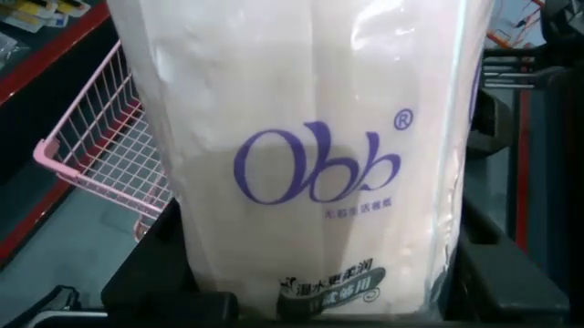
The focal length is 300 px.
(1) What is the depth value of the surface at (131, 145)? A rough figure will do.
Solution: That's 1.3 m.
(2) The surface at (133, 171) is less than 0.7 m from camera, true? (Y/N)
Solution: N
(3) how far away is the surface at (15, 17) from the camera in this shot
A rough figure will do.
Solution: It's about 0.8 m away.
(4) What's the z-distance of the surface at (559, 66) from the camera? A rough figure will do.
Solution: Somewhere near 1.2 m.
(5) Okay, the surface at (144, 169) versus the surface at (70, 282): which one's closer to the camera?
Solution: Looks like the surface at (70, 282).
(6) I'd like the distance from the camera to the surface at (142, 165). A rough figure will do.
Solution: Somewhere near 1.2 m.
